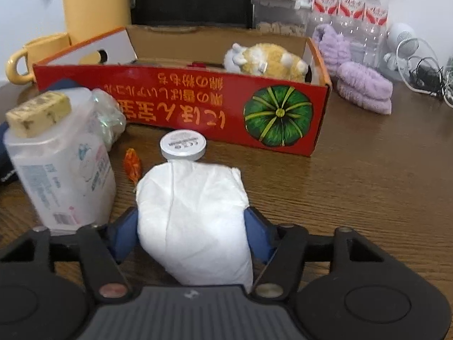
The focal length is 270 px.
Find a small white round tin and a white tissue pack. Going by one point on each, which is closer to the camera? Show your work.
Small white round tin: at (183, 145), depth ≈ 23.1 cm
White tissue pack: at (192, 206), depth ≈ 12.1 cm
Comparison: 12.1 < 23.1
Closer to the camera: white tissue pack
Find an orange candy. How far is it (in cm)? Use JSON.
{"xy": [133, 162], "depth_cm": 20.8}
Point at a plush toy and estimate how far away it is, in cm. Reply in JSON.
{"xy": [267, 62], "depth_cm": 25.7}
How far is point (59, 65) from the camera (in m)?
0.258
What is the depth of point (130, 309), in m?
0.049
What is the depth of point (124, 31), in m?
0.441
